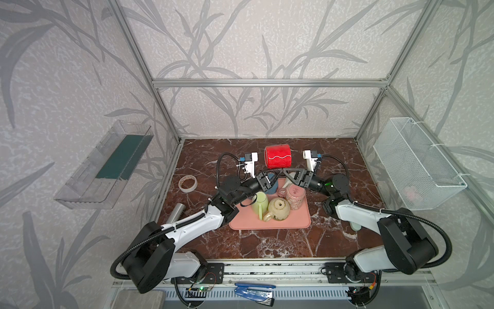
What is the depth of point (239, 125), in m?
1.209
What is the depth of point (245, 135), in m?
1.267
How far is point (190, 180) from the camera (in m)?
1.040
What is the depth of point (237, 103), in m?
1.087
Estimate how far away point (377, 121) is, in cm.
109.8
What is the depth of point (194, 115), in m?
1.146
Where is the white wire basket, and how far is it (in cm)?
(420, 173), 65.1 cm
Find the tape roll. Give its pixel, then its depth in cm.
(191, 189), 98.4 cm
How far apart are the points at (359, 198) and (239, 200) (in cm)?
66.7
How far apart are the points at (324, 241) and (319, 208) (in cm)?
15.1
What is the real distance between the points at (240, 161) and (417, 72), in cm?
85.2
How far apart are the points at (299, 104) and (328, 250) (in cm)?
76.5
